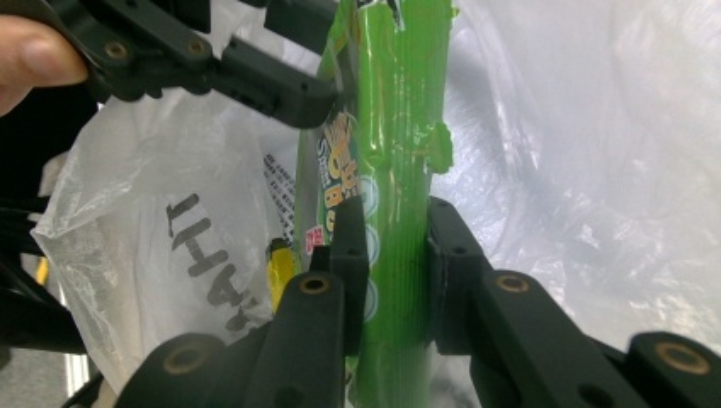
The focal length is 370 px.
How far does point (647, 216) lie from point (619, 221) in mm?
11

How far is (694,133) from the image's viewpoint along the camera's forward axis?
0.164 m

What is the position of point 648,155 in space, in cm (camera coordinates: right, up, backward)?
(13.2, 2.2, -16.8)

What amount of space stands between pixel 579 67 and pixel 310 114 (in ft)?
0.523

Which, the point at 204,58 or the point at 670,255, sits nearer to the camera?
the point at 204,58

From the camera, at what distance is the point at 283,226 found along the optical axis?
20.9cm

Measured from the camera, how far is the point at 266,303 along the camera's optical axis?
0.182 m

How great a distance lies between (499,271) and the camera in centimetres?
7.4

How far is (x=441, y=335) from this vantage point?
0.079m

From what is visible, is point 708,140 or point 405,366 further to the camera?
point 708,140

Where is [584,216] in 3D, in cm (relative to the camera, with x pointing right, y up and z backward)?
(10.2, -0.6, -16.8)

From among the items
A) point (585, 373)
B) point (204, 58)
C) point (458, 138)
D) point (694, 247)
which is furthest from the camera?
point (458, 138)

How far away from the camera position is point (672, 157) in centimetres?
16.4

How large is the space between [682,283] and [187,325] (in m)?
0.218

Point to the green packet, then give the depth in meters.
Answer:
(400,153), 0.085 meters

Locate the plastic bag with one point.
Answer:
[170,230]

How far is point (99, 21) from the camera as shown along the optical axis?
115 millimetres

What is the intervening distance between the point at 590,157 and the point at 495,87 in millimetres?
64

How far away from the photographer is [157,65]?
0.121 metres
